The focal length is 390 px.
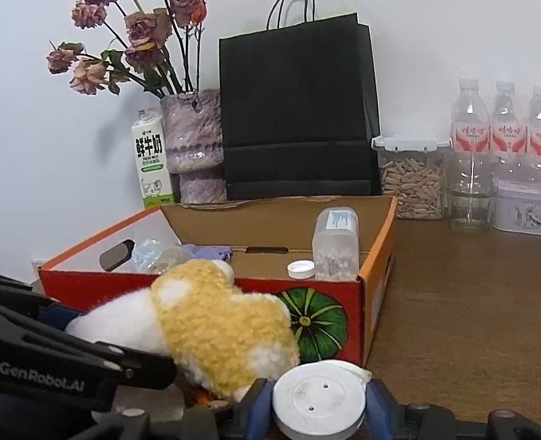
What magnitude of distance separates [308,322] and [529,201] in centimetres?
41.8

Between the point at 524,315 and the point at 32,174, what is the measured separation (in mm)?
1373

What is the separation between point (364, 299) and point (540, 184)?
0.46 metres

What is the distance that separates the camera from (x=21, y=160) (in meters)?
1.16

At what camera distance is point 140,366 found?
16.1cm

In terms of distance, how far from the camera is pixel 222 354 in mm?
174

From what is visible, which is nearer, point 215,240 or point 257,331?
point 257,331

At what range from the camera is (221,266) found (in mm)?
232

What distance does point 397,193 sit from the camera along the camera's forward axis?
57.7cm

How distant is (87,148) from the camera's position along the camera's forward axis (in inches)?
39.15

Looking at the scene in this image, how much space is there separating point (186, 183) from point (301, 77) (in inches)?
11.61

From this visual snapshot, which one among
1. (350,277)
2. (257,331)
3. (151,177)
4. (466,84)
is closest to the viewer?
(257,331)

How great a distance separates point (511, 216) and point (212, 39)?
0.65m

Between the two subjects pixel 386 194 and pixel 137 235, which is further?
pixel 386 194

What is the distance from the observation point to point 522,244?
1.428 ft

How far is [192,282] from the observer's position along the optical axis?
0.21m

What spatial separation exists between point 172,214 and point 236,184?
0.550 ft

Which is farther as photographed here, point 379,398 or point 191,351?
point 191,351

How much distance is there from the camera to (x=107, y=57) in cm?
68.0

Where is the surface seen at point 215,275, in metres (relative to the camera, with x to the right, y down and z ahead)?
(-0.031, 0.030, 0.217)

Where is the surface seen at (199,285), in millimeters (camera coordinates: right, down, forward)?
(-39, 35, 207)

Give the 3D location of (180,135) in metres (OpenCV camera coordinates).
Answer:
(-0.167, -0.158, 0.695)

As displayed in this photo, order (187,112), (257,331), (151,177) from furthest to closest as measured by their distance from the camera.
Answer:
(151,177), (187,112), (257,331)
